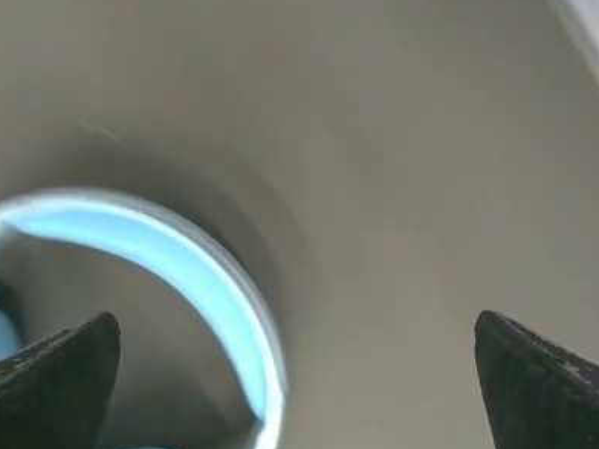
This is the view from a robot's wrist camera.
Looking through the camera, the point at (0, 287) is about 30.7 centimeters away.
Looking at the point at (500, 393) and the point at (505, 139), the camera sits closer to the point at (500, 393).
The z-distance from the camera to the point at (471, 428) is 29.6 centimeters.
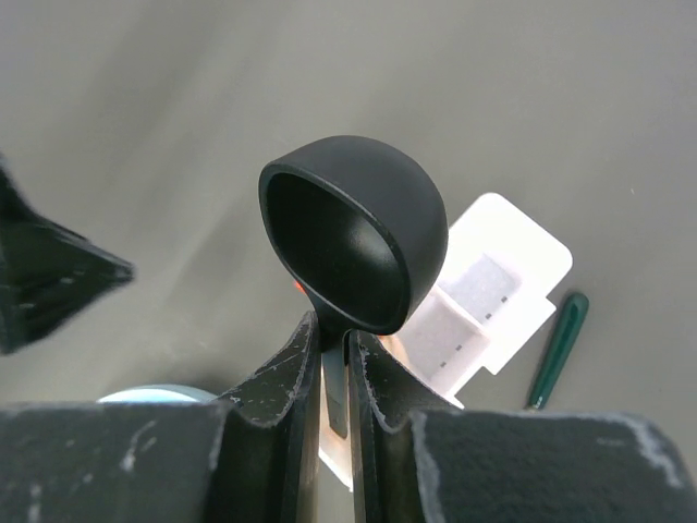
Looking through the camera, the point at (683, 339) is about 26.8 centimeters away.
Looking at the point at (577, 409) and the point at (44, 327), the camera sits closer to the point at (44, 327).
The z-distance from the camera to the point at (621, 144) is 29.3 centimeters.
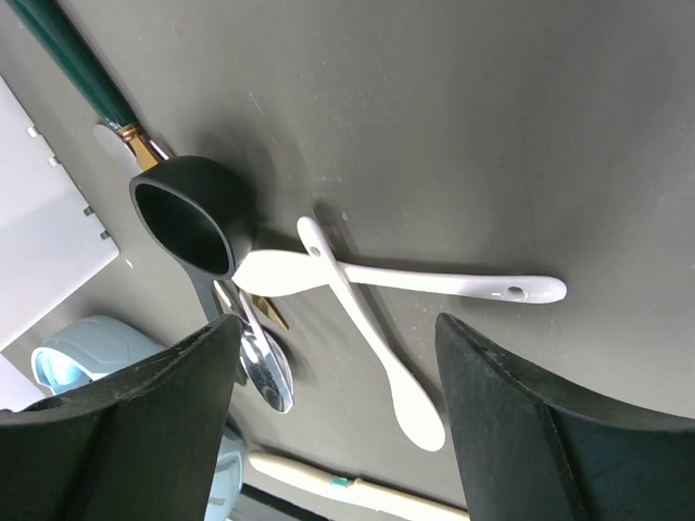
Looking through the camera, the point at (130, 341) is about 30.8 centimeters away.
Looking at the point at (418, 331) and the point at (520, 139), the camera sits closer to the point at (520, 139).
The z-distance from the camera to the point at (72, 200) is 22.5 centimeters.
